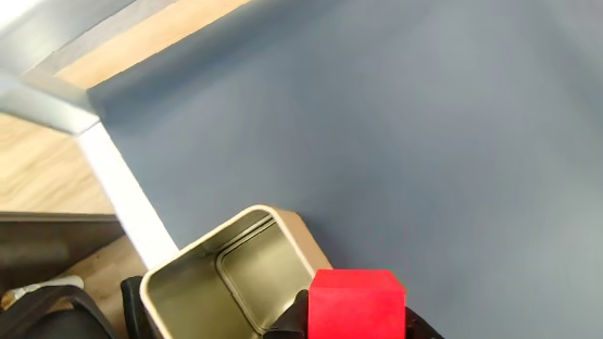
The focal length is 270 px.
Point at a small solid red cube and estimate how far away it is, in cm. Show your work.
Position in the image: (355, 335)
Edge pixels: (308, 327), (404, 329)
Size in pixels = √((404 − 308)² + (329 − 327)²) = 96 px
Actual size ≈ 3.6 cm
Depth = focal length × actual size / size in pixels = 270 × 3.6 / 96 = 10.1 cm
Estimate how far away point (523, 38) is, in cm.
20.0
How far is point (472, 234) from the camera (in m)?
0.206
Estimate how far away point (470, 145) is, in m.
0.199
